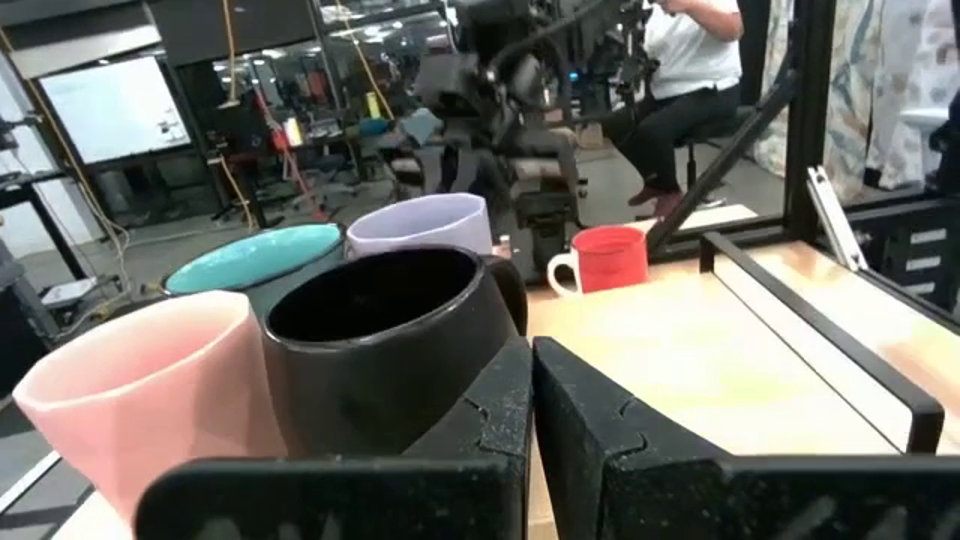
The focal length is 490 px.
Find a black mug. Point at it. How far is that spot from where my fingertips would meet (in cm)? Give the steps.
Where the fingertips would meet: pixel (529, 358), depth ≈ 11.0 cm
Black mug: pixel (383, 345), depth ≈ 15.0 cm
Forward = object depth - fingertip depth = 15.0 - 11.0 = 4.0 cm
Right of the fingertips ≈ -4.2 cm
Down from the fingertips ≈ 0.3 cm
Total distance = √(forward² + right² + down²) = √(4.0² + (-4.2)² + 0.3²) = 5.8 cm
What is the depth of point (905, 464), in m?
0.04
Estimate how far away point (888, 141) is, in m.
2.74
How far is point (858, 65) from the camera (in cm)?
294.2
